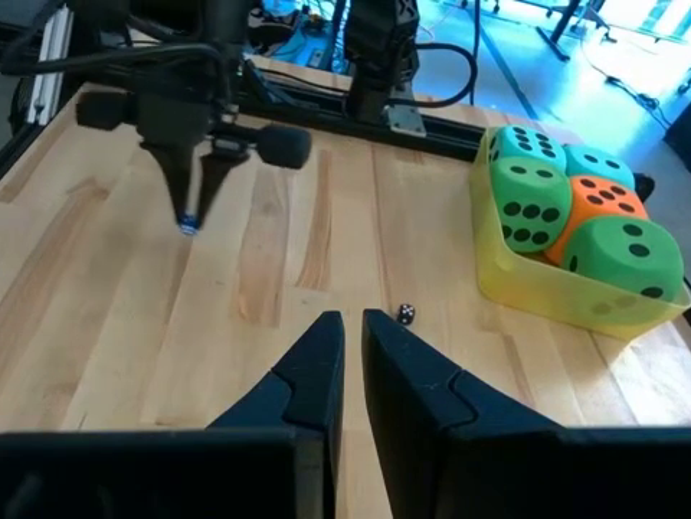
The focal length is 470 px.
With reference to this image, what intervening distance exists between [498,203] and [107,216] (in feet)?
1.26

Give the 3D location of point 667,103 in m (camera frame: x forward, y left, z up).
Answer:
(3.800, -2.511, 1.222)

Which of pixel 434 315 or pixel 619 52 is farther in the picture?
pixel 619 52

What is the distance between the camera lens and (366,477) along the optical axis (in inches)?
12.58

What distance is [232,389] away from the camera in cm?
33.6

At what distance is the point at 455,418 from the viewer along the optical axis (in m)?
0.06

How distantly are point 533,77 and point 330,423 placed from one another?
427.7 cm

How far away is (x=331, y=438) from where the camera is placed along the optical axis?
0.07 metres

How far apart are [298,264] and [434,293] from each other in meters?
0.13

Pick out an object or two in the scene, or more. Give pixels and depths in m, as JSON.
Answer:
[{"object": "yellow tray", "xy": [550, 281], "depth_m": 0.461}, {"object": "green die", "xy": [533, 205], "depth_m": 0.483}]

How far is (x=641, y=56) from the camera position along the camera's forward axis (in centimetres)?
432.5

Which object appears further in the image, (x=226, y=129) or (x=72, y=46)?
(x=72, y=46)

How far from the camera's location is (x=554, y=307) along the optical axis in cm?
47.5

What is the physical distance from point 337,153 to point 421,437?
0.55m

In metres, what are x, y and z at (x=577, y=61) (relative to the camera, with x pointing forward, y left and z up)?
(4.400, -2.121, 1.812)

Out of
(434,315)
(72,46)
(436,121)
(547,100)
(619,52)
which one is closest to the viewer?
(434,315)

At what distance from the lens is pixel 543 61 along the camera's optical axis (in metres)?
4.17

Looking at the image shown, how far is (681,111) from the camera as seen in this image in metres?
3.68
